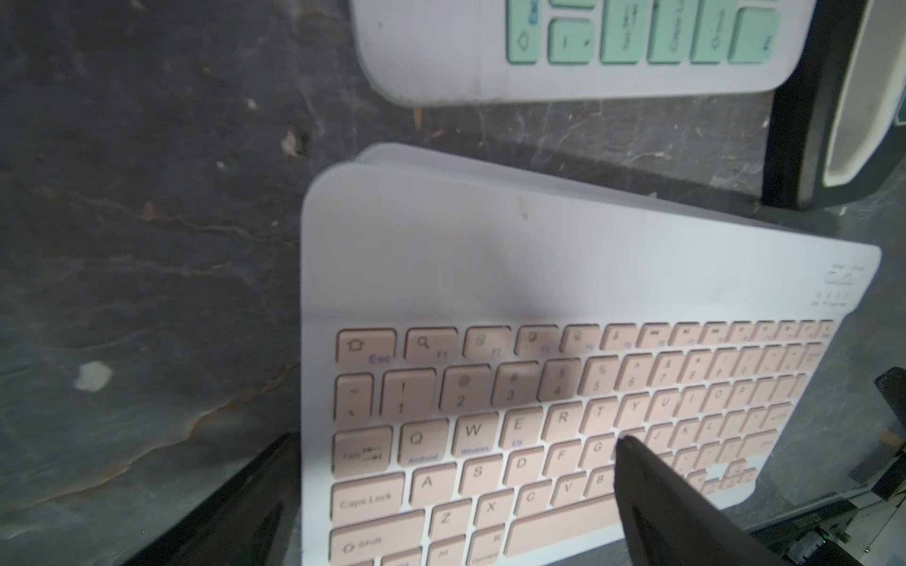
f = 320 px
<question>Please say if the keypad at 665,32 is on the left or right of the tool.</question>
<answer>Right</answer>
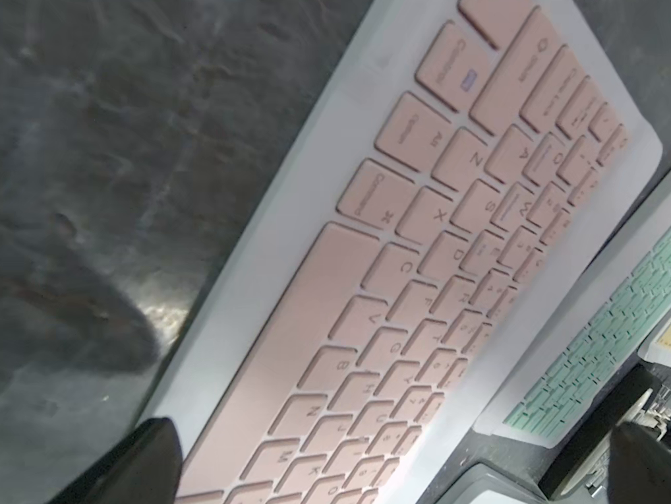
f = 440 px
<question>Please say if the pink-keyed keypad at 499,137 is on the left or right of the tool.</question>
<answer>Right</answer>
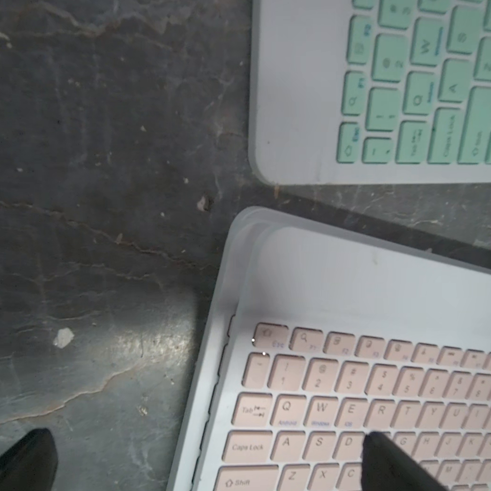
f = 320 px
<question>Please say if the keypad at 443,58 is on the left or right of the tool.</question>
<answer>Right</answer>
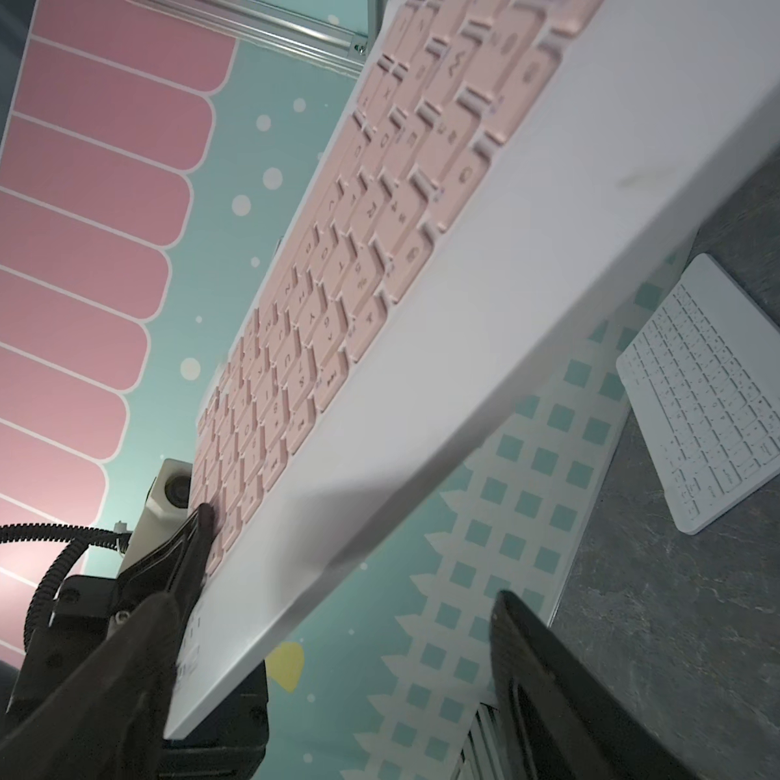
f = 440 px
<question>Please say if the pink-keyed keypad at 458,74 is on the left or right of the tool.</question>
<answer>Right</answer>
